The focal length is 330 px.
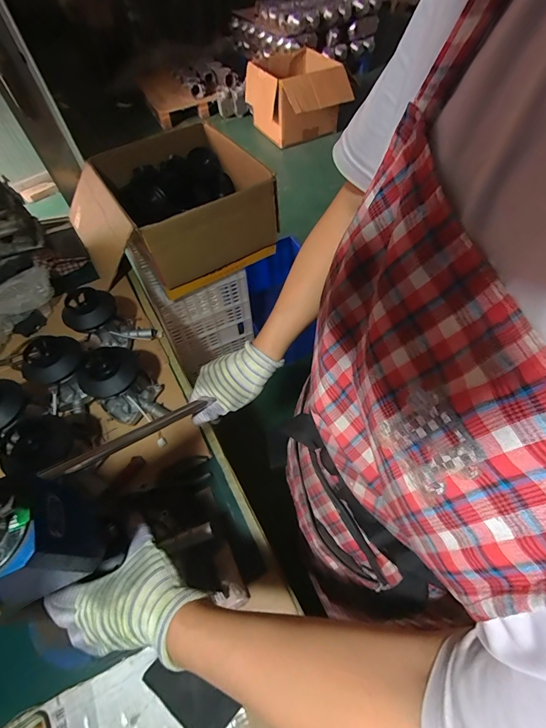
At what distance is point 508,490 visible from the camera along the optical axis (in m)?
0.132

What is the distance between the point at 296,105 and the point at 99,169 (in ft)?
6.348

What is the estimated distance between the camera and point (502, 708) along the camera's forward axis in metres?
0.152

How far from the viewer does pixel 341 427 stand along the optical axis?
23.7cm

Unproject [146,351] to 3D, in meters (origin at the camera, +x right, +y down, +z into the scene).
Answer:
(-0.292, -0.028, 0.771)

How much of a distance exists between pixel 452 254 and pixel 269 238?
95.1cm

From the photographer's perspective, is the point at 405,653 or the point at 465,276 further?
the point at 405,653

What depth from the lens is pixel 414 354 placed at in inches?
6.88

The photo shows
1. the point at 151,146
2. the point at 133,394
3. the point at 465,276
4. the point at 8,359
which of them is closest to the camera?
the point at 465,276

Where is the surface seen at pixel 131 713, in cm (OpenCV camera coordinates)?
(-19.0, 46.9, 44.8)

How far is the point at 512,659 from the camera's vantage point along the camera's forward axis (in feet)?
0.495

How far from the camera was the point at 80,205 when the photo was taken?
41.16 inches

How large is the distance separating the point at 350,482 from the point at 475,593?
107 mm

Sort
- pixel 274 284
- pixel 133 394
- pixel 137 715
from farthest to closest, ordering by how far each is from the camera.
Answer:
pixel 274 284 > pixel 133 394 > pixel 137 715

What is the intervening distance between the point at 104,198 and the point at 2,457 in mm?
732

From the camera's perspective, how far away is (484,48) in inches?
6.14

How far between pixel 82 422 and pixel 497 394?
2.313ft

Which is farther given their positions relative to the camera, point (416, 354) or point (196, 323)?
point (196, 323)

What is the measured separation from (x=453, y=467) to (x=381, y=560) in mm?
196

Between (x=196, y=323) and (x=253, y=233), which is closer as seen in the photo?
(x=253, y=233)

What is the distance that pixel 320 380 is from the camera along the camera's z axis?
243 millimetres

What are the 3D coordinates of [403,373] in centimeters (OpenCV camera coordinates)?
(7.0, 0.5, 17.9)

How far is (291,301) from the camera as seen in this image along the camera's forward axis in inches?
16.84
